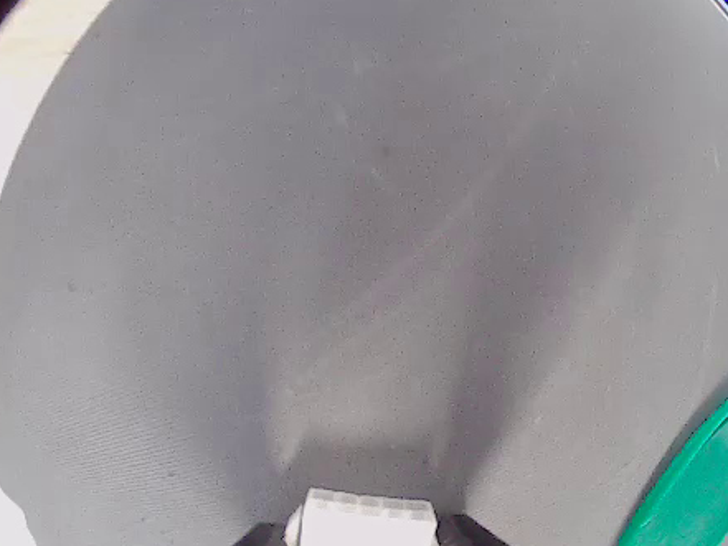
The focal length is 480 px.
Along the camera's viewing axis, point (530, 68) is 0.076 m out.
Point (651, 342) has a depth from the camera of 0.077 m.
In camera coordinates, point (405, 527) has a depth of 0.063 m.
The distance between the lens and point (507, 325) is 0.077 m.
